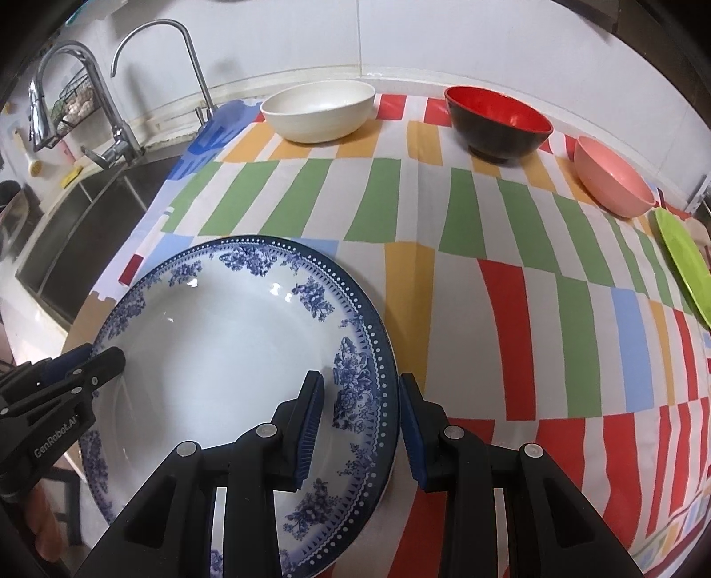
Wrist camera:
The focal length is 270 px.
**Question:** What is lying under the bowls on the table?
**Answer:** A multicoloured striped tablecloth

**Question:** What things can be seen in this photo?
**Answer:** There is a large plate with a blue floral rim, a white bowl, a black bowl with a red inside, a pink bowl, a green dish, a striped tablecloth, a sink with faucets, and a black robot gripper.

**Question:** Which sits closer to the camera, the red bowl @ (x=500, y=122) or the cream bowl @ (x=320, y=111), in this frame?
**Answer:** the red bowl

**Question:** hey which is further back, the spot at (x=501, y=522) or the spot at (x=474, y=112)
**Answer:** the spot at (x=474, y=112)

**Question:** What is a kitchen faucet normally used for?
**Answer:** It is used to supply water for washing, rinsing or filling things.

